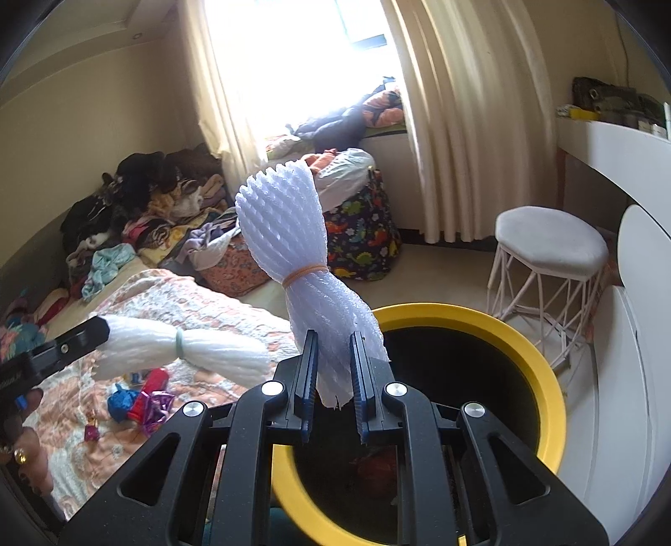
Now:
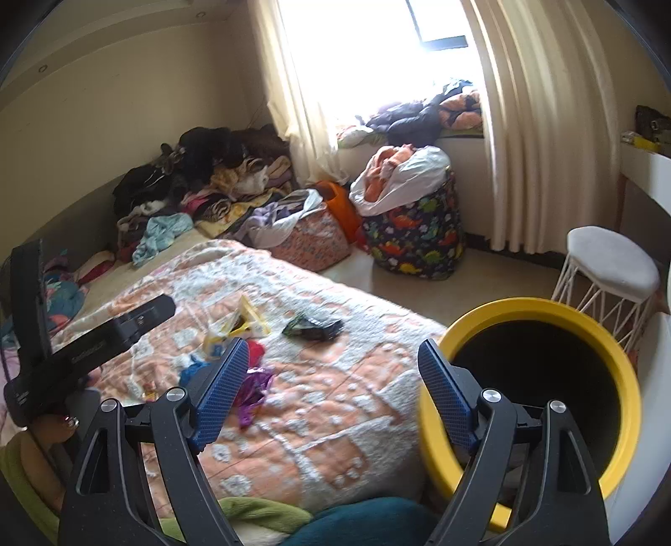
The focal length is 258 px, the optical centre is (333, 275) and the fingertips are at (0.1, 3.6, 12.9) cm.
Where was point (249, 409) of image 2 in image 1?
[152, 427]
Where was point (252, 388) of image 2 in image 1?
[151, 409]
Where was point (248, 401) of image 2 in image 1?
[150, 420]
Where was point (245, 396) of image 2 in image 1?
[146, 416]
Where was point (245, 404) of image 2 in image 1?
[148, 423]
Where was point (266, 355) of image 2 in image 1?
[171, 379]
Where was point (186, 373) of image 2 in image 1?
[111, 399]
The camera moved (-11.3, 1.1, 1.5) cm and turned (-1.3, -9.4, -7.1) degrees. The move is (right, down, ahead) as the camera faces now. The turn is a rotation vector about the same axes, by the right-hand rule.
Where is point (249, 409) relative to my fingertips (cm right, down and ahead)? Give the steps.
In image 1: (152, 427)
Lens distortion: too large to triangulate
Depth: about 23.7 cm
Right of the camera: about -8.9 cm
Down from the camera: about 14.2 cm
Offset = (right, down, depth) - fingertips = (-8.9, 14.2, 23.7) - (0.1, 3.6, 12.9) = (-9.0, 10.6, 10.8) cm
Between the fingers? no
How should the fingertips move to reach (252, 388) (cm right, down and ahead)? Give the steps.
In image 1: (151, 409)
Lens distortion: too large to triangulate
Depth: about 25.5 cm
Right of the camera: about -9.0 cm
Down from the camera: about 12.4 cm
Offset = (right, down, depth) - fingertips = (-9.0, 12.4, 25.5) - (0.1, 3.6, 12.9) = (-9.1, 8.8, 12.6) cm
Between the fingers? no
